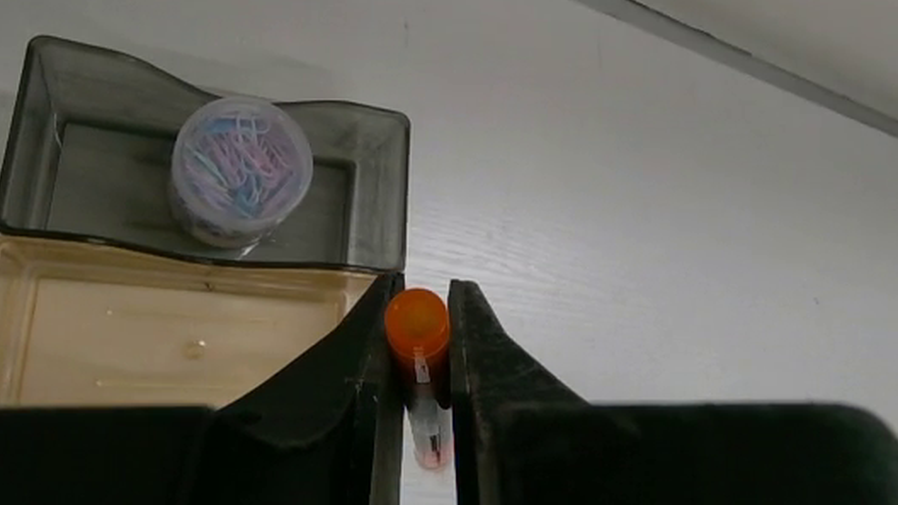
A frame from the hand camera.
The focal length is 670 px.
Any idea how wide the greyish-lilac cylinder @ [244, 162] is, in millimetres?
about 69 millimetres
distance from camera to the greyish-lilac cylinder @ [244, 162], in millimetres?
about 296 millimetres
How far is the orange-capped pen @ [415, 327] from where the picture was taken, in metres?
about 0.110 metres
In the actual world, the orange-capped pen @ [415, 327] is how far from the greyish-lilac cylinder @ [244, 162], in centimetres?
about 21.1 centimetres
